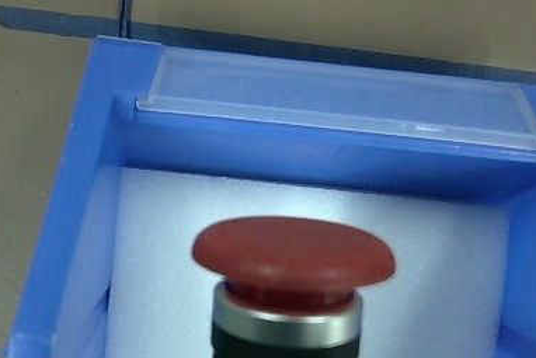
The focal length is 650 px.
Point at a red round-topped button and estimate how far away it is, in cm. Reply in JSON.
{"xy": [278, 263], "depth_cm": 13.3}
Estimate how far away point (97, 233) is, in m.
0.233
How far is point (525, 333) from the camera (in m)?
0.269
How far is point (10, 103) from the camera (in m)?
0.304
